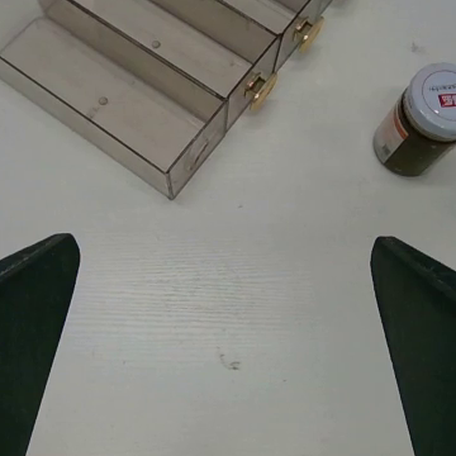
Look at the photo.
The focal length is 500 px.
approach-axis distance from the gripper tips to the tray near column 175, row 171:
0.170 metres.
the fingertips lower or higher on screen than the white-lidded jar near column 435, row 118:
Lower.
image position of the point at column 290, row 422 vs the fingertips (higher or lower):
Lower.
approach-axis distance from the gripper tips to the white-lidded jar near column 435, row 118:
0.189 metres.
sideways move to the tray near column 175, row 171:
0.047 metres left.
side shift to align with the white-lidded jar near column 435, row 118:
0.145 metres right.
